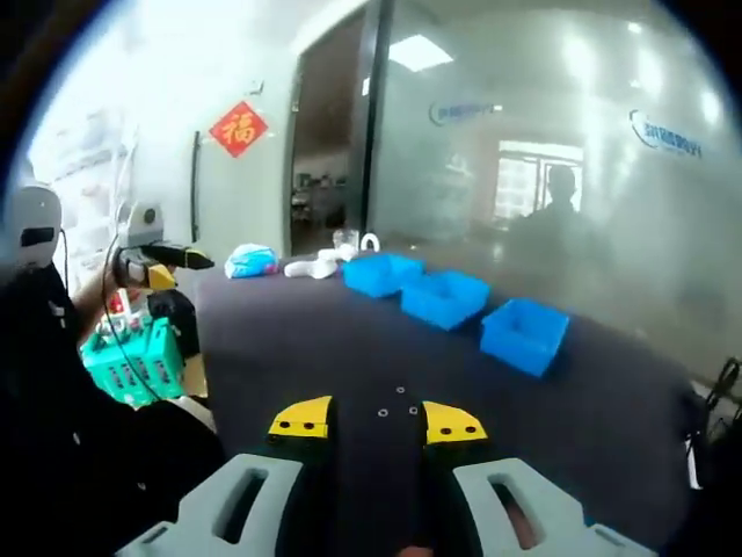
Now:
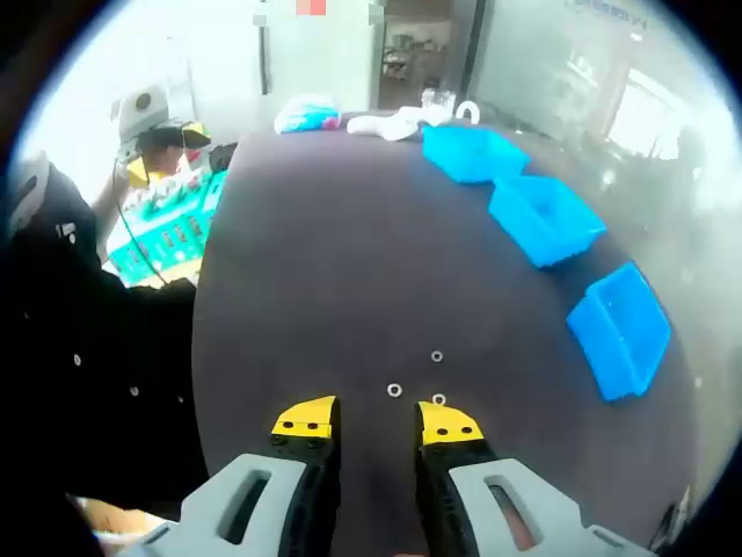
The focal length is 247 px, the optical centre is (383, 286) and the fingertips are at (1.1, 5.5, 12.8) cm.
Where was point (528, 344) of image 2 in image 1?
[456, 370]
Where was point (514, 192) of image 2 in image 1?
[419, 290]
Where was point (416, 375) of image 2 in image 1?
[391, 403]
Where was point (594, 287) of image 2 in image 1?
[486, 319]
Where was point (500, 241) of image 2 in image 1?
[416, 325]
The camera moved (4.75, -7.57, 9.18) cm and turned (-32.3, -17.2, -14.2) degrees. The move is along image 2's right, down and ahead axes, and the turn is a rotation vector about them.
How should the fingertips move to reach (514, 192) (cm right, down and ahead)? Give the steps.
In image 1: (419, 290)
Lens distortion: too large to triangulate
Depth ≈ 24.6 cm
Right of the camera ≈ 15.4 cm
Down from the camera ≈ -11.2 cm
From the fingertips = (right, down, depth) - fingertips = (15.4, -11.2, 24.6) - (1.1, 5.5, 12.8) = (14.3, -16.7, 11.8) cm
Between the fingers? no
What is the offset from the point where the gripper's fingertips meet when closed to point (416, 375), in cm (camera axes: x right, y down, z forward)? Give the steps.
In image 1: (391, 403)
Lens distortion: too large to triangulate
Depth ≈ 17.1 cm
Right of the camera ≈ 2.4 cm
Down from the camera ≈ 6.5 cm
From the fingertips = (right, down, depth) - fingertips = (2.4, 6.5, 17.1) - (1.1, 5.5, 12.8) = (1.3, 1.0, 4.3) cm
Between the fingers? no
